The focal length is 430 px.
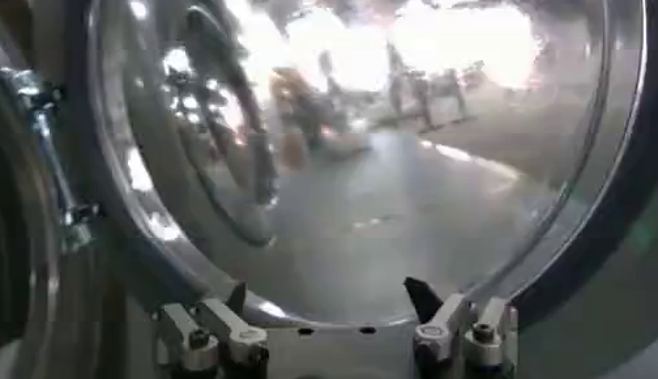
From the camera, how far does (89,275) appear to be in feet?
1.371

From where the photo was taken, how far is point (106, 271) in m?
0.444

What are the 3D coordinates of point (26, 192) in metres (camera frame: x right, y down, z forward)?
(-0.278, 0.003, 0.383)

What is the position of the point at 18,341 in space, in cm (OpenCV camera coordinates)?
(-25.5, 12.5, 34.1)

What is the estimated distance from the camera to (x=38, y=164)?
0.384m

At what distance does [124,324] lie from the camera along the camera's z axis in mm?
442

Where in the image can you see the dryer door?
(417, 141)

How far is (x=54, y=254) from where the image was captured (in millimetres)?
383

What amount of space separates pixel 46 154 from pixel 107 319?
0.173 meters

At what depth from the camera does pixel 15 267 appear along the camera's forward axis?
1.685 ft

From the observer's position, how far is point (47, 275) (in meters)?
0.372

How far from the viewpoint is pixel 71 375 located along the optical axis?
0.363 m
